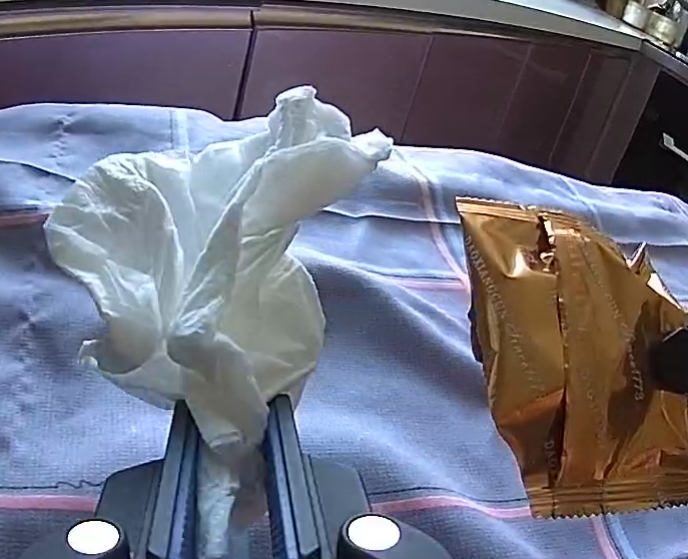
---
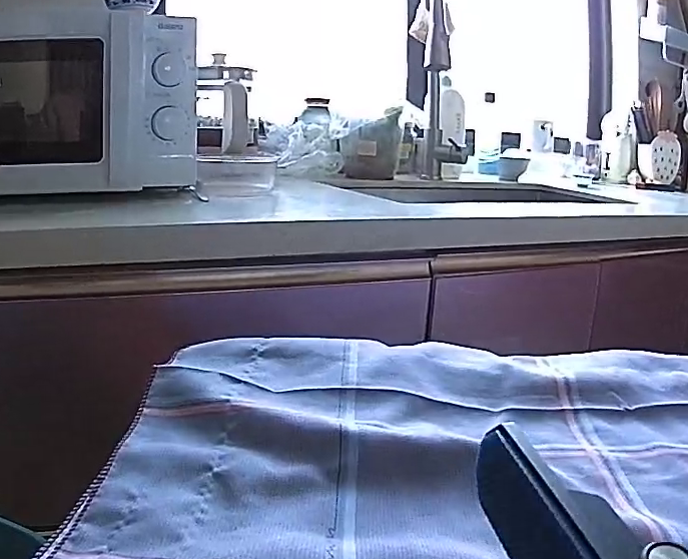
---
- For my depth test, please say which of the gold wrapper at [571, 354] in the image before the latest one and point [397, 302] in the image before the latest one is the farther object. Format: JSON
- {"value": "point [397, 302] in the image before the latest one"}
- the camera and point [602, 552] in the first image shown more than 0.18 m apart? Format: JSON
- {"value": true}
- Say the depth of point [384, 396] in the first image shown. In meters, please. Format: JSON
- {"value_m": 0.265}
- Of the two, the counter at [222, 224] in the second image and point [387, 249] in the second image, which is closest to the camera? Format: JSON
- {"value": "counter at [222, 224] in the second image"}
